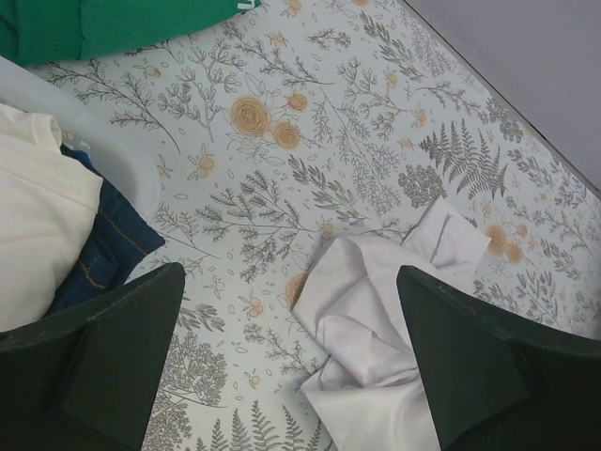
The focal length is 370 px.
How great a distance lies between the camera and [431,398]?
116 mm

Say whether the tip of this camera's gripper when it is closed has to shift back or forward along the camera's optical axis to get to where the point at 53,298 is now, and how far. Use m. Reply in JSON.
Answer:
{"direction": "forward", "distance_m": 0.043}

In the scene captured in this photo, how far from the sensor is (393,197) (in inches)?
16.65

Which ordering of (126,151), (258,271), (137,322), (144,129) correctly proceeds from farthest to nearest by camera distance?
(258,271)
(144,129)
(126,151)
(137,322)

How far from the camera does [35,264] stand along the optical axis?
184 mm

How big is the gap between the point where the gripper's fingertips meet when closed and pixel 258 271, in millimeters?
206

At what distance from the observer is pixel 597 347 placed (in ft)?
0.222

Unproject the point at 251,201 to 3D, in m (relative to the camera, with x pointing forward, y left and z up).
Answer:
(0.354, 0.040, 0.026)

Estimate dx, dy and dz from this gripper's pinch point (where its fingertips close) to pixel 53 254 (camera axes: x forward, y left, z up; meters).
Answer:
(0.041, 0.124, 0.005)

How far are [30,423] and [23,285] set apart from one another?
0.467 ft

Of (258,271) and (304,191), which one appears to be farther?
(304,191)

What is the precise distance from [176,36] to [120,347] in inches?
12.11

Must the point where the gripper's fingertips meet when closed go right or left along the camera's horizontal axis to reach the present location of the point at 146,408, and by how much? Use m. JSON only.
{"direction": "left", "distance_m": 0.045}

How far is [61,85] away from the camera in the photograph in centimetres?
29.6

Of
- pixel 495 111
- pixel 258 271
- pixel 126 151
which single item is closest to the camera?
pixel 126 151

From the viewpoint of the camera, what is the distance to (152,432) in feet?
1.000

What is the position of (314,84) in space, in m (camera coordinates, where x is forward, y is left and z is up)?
(0.391, -0.022, 0.154)

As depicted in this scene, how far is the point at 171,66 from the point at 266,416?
336 millimetres

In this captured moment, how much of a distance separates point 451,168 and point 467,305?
1.335ft

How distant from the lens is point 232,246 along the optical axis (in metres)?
0.343

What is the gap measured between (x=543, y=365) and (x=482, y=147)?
49.1cm

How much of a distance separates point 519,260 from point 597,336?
0.210 meters

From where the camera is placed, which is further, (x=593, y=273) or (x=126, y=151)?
(x=593, y=273)

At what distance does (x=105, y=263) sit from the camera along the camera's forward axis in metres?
0.187

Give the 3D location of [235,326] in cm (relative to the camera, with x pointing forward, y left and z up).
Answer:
(33.9, 5.3, -9.0)

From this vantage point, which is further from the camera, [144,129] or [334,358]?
[334,358]

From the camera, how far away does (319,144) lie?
1.274 ft
